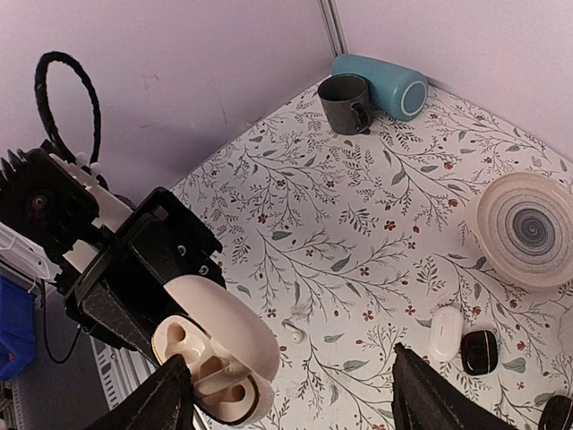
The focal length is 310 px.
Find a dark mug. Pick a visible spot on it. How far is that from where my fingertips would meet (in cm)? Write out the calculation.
Where the fingertips would meet: pixel (291, 369), depth ≈ 9.3 cm
Dark mug: pixel (346, 121), depth ≈ 52.3 cm
Forward = object depth - fingertip depth = 52.3 - 9.3 = 43.0 cm
Right of the fingertips ≈ 10.5 cm
Down from the fingertips ≈ -21.7 cm
Straight-line distance = √(forward² + right² + down²) = √(43.0² + 10.5² + (-21.7)²) = 49.3 cm
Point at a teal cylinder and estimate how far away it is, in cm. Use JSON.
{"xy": [398, 89], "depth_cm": 46.6}
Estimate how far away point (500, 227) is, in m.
0.353
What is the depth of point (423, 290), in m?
0.359
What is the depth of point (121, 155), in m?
0.596
